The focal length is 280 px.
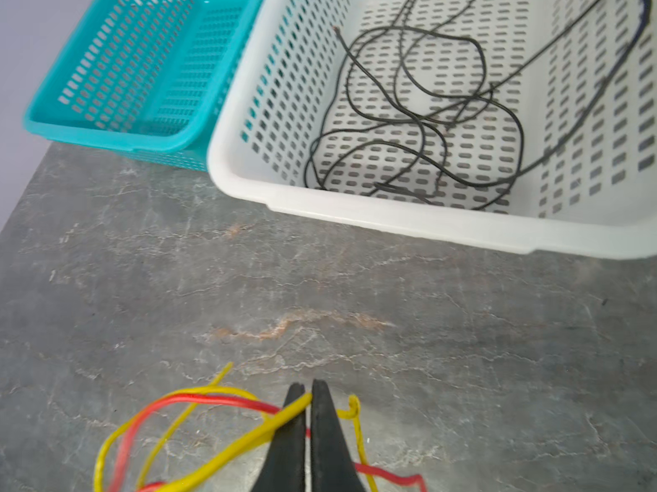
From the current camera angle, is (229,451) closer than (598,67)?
Yes

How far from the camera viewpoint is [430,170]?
0.861 feet

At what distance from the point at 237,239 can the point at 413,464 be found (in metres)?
0.23

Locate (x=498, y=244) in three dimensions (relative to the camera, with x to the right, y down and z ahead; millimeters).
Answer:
(79, -1, 141)

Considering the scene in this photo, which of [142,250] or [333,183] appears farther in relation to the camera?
[142,250]

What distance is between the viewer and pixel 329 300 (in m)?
0.26

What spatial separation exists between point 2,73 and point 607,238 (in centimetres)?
74.6

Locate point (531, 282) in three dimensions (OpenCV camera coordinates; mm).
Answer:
(151, 26, 226)

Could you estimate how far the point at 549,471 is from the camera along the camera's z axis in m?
0.19

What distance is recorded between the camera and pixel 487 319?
0.23 m

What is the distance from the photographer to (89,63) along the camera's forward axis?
321 millimetres

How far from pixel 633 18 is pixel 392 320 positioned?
0.758 ft

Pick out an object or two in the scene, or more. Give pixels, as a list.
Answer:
- red strand (211, 398)

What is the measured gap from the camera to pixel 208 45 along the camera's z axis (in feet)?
1.32

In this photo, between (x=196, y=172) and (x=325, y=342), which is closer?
(x=325, y=342)

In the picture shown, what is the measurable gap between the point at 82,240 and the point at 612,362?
0.54 meters

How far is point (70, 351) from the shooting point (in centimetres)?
30.5

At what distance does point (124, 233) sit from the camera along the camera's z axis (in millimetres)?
338
